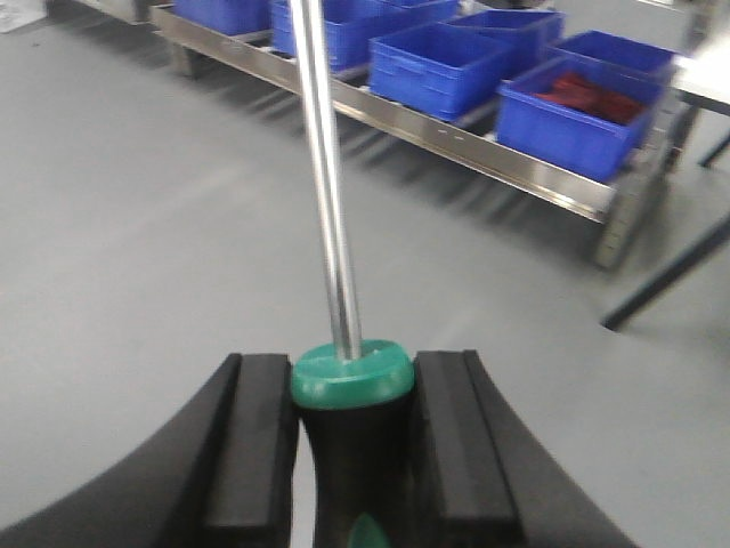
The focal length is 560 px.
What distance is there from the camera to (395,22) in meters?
2.00

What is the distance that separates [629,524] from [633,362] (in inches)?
17.40

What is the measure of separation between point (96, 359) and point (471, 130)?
1.22 m

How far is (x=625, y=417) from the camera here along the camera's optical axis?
1.35 meters

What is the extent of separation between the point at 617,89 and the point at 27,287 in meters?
1.82

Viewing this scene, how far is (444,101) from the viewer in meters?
1.66

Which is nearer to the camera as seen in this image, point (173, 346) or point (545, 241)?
point (173, 346)

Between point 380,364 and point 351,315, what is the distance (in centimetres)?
1.2

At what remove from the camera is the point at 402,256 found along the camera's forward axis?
1746mm

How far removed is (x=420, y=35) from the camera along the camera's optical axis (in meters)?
1.92

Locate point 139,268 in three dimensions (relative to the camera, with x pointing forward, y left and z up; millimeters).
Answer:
(1673, 633, -60)

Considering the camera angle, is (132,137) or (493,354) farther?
(132,137)

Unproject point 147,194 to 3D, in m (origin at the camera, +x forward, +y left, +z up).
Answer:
(1.933, 0.704, 0.185)

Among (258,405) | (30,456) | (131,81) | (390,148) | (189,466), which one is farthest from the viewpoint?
(131,81)

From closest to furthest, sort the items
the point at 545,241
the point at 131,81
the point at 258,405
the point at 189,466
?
the point at 189,466 < the point at 258,405 < the point at 545,241 < the point at 131,81

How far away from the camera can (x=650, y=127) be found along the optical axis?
1432 mm

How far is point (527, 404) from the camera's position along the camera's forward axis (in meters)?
1.37

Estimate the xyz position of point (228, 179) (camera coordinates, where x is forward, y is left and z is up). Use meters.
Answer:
(2.010, 0.445, 0.246)

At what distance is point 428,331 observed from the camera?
5.015 ft

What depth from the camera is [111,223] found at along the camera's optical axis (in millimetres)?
1819

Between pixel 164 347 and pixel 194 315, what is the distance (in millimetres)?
122

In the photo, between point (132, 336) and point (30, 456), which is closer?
point (30, 456)

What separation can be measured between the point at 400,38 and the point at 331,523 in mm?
1874
